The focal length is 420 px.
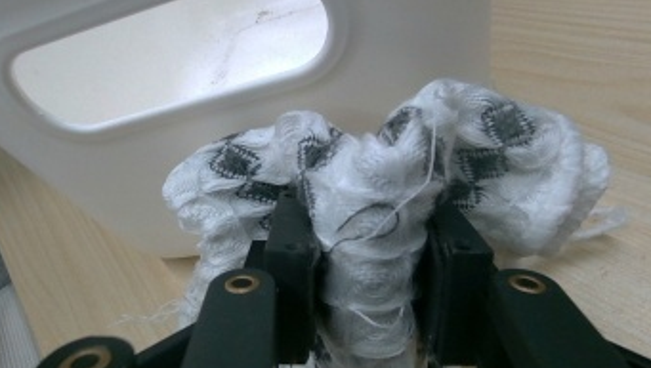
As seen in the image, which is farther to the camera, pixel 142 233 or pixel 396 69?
pixel 142 233

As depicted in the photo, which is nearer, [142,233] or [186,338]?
[186,338]

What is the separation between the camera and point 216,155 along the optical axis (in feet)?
0.30

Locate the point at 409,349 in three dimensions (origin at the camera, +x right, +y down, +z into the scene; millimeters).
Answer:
(17, 33, 81)

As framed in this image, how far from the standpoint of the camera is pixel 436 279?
0.07m

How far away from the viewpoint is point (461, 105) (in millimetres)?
85

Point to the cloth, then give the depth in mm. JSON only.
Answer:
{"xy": [377, 191], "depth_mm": 75}

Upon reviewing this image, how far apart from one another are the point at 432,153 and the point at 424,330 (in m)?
0.04

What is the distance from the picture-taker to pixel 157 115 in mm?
102

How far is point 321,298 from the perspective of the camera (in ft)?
0.26

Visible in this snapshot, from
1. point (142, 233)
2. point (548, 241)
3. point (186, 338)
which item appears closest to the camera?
point (186, 338)

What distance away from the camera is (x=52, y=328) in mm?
188

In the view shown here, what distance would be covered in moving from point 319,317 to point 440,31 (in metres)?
0.06

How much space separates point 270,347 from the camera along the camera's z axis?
0.177ft

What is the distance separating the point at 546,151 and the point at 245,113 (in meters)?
0.07

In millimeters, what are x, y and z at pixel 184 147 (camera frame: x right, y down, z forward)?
(-38, -10, 111)

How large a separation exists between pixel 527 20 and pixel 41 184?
0.32 m

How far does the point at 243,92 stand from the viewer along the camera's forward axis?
97 mm
